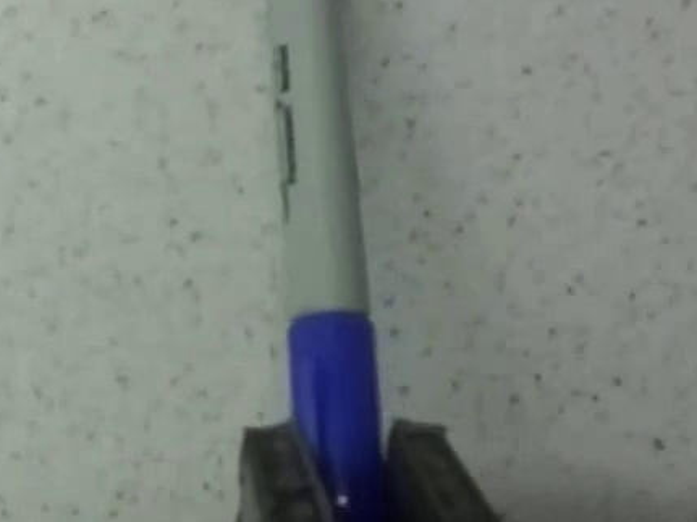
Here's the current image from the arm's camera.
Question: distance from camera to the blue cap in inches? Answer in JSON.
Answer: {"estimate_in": 6.9}

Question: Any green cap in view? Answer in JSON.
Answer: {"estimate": false}

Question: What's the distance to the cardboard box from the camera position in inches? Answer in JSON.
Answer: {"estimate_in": null}

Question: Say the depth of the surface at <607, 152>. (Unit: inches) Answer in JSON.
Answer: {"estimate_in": 8.9}

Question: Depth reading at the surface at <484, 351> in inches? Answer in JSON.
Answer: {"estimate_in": 8.8}

